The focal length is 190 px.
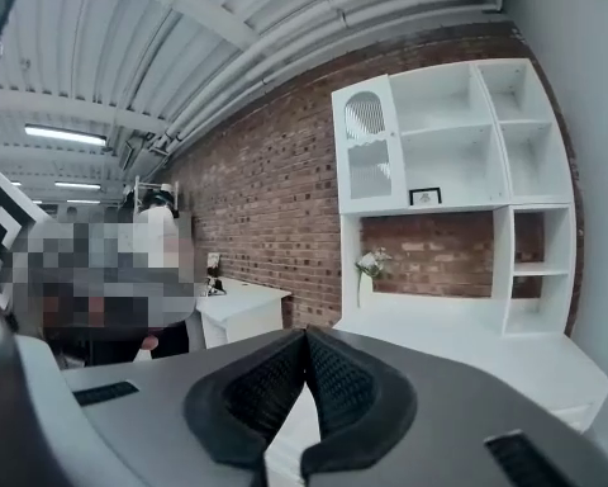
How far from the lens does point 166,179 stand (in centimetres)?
286.7

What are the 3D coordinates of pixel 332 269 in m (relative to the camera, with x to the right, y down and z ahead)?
(0.182, 0.167, 1.214)

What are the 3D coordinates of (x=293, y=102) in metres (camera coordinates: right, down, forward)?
(-0.091, -1.124, 1.306)

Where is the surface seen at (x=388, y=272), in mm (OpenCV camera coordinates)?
(469, 163, 1015)

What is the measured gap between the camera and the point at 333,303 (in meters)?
1.220

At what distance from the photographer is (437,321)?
0.724 meters

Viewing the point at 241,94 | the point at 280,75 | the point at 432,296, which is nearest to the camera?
the point at 432,296

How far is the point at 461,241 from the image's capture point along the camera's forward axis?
79.4 centimetres

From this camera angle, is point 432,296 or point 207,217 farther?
point 207,217

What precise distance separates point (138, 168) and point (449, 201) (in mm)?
4544

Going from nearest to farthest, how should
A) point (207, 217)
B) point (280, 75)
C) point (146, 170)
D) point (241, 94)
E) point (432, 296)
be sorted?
point (432, 296) < point (280, 75) < point (241, 94) < point (207, 217) < point (146, 170)

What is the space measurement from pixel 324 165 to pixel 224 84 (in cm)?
131.7

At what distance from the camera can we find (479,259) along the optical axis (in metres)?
0.747

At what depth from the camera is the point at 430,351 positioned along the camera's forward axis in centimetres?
53.9

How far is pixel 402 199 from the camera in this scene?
67.8 cm

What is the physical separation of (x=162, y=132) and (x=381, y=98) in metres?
2.954

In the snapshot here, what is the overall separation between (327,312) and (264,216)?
0.880 metres

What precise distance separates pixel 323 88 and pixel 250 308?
5.205ft

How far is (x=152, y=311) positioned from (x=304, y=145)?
4.534 feet

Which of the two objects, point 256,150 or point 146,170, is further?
point 146,170

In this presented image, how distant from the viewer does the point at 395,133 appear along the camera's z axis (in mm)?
664

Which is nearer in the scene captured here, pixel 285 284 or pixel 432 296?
pixel 432 296

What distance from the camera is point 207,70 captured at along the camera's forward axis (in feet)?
4.558
